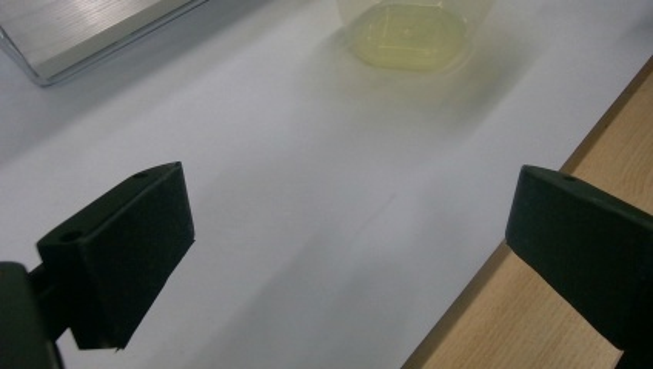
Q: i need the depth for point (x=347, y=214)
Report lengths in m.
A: 0.146 meters from the camera.
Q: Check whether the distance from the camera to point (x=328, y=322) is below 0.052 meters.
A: no
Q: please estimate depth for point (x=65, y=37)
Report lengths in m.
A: Close to 0.211 meters.
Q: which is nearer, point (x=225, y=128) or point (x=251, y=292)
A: It's point (x=251, y=292).
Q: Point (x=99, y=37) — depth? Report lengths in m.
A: I'd say 0.211 meters.
